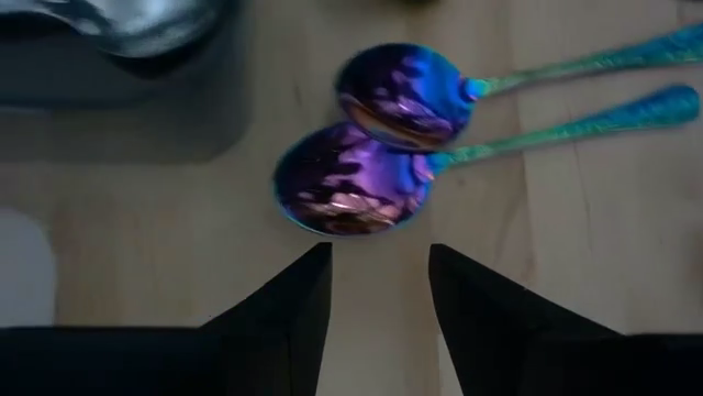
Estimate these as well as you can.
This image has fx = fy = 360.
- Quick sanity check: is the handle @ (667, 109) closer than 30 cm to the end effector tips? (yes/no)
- yes
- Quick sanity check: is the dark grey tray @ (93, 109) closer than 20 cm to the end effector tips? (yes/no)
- yes
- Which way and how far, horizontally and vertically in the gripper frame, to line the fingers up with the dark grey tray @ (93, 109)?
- left by 10.0 cm, up by 4.4 cm
